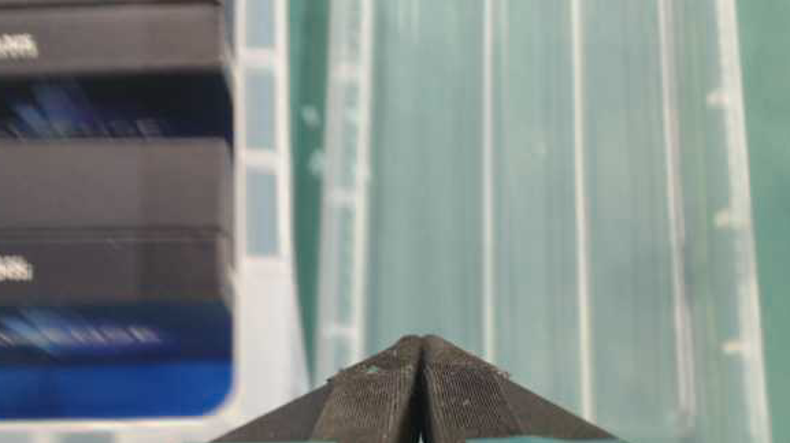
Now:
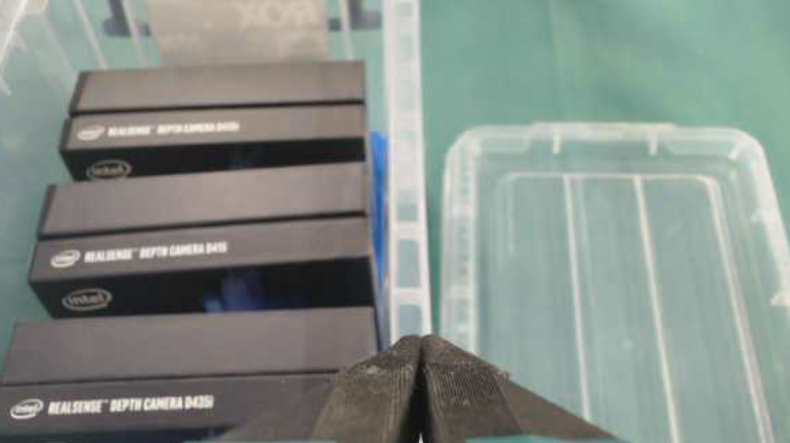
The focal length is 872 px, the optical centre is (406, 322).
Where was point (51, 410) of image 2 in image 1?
out of view
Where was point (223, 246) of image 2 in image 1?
[32, 45]
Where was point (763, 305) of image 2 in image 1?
[697, 98]
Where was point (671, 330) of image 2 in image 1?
[592, 130]
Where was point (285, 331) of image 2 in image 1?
[115, 171]
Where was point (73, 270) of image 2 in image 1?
out of view
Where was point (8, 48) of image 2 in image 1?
out of view
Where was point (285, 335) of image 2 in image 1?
[115, 177]
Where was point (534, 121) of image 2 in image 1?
out of view
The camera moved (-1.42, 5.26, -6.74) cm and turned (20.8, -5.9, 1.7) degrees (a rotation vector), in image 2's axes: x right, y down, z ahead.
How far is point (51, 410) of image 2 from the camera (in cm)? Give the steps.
Match in image 1: out of view, so can't triangulate
Depth ~ 32.9 cm
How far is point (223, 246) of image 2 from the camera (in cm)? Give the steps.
Match in image 1: (32, 45)
Lens distortion: small
With the camera's turn undone = (32, 45) rotated by (-20.8, 5.9, -1.7) degrees = (145, 383)
Parallax in y = 383 - 246 = 137 px
Pixels from centre = 383 - 322 = 61 px
Depth = (focal length * move down - pixels from centre * move ahead) / parallax = (872 * 5.26 - 61 * (-6.74)) / 137 = (4586.72 - (-411.14)) / 137 = 4997.86 / 137 = 36.5 cm
